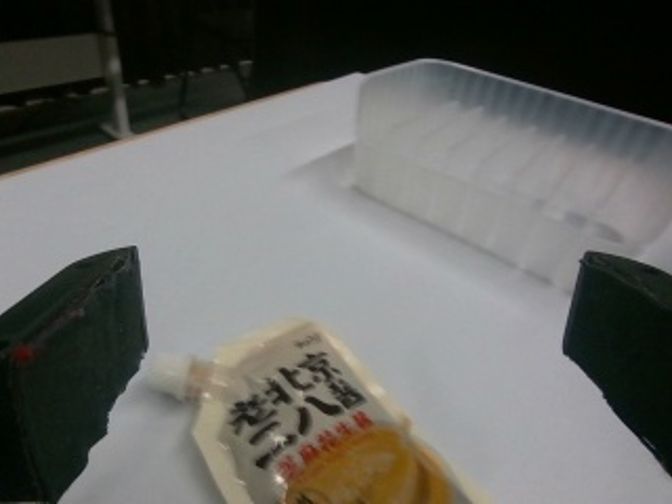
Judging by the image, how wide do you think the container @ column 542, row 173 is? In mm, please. Close to 222 millimeters.
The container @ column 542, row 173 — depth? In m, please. Looks like 0.318 meters.
